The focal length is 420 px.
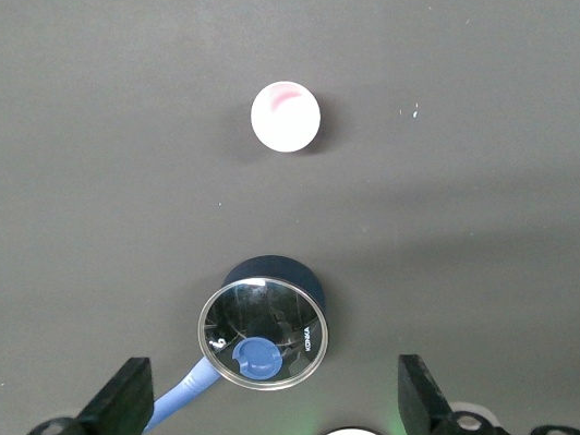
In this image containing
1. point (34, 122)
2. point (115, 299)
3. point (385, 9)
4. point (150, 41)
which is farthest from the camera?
point (115, 299)

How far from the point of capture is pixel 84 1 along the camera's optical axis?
0.53m

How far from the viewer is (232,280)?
1.874 feet

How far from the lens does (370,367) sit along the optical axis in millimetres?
653

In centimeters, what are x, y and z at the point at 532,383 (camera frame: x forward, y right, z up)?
(63.5, 37.7, -25.8)

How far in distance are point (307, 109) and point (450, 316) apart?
372 millimetres

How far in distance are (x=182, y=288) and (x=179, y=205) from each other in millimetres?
130

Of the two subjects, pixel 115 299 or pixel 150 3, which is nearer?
pixel 150 3

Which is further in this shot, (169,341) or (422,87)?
(169,341)

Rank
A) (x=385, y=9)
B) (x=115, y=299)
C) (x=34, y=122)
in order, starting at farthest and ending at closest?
(x=115, y=299) > (x=34, y=122) > (x=385, y=9)

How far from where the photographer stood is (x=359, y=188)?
1.862 ft

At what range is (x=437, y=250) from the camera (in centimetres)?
58.4

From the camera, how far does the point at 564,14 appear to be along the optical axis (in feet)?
1.58

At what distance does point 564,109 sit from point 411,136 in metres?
0.19

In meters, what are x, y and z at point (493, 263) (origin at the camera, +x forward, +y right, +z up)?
(0.583, 0.286, -0.065)

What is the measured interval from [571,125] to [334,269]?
359 mm

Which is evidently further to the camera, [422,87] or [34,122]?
[34,122]

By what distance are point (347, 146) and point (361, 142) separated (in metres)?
0.02

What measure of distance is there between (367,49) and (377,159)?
0.14m

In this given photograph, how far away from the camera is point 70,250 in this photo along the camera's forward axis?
2.081ft

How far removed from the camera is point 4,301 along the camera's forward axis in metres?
0.67

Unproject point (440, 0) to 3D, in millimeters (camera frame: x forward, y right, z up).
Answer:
(490, 177, 254)

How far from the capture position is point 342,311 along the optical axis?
62.6 cm
